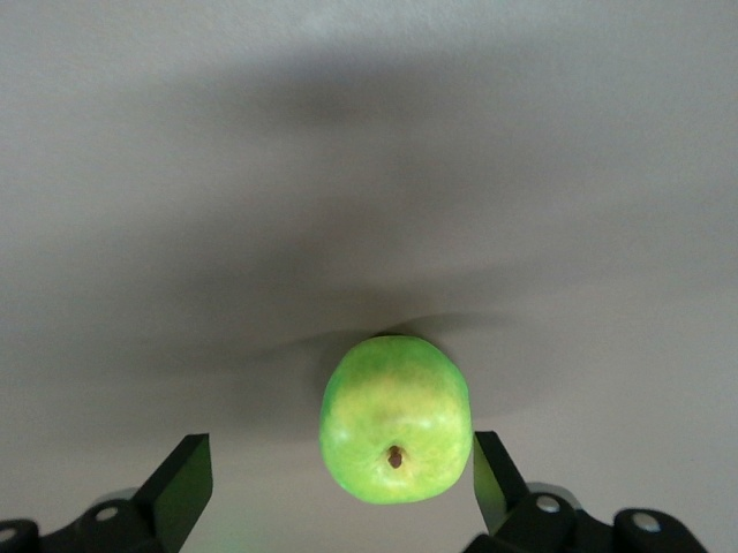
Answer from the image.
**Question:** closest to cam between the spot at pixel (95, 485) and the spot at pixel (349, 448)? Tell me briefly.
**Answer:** The spot at pixel (349, 448) is closest.

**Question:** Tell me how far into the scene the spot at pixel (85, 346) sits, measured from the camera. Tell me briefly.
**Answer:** Close to 0.260 m.

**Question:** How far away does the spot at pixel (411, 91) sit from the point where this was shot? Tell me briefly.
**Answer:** I'd say 0.193 m.

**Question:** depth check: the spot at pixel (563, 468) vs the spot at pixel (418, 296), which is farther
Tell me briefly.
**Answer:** I'd go with the spot at pixel (563, 468).

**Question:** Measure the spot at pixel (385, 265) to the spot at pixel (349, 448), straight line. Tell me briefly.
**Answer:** Just about 0.091 m.

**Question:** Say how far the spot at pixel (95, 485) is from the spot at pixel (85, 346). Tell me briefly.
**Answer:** Close to 0.128 m.

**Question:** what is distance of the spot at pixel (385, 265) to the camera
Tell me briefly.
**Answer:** Close to 0.233 m.

